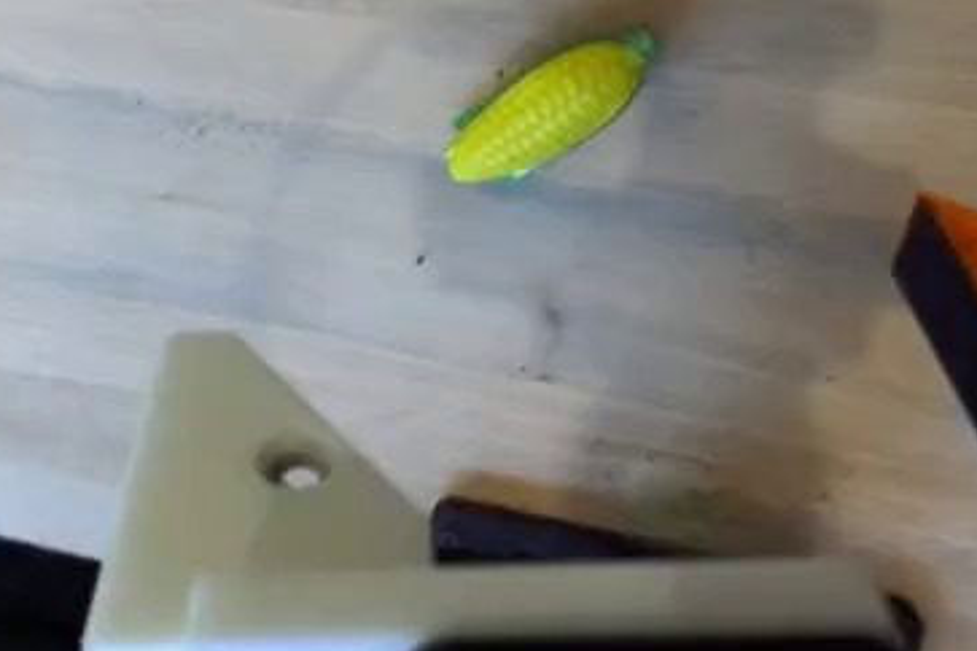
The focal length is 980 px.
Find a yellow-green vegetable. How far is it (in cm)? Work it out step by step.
Pixel: (555, 108)
Opposite edges: (445, 159), (657, 53)
Apparent size = √((657 - 445)² + (159 - 53)²) = 237 px
True size ≈ 9.3 cm
Depth = focal length · true size / apparent size = 980 · 9.3 / 237 = 38.5 cm
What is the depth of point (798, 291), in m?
0.384
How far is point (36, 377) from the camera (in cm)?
44.1
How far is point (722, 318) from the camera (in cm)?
38.9
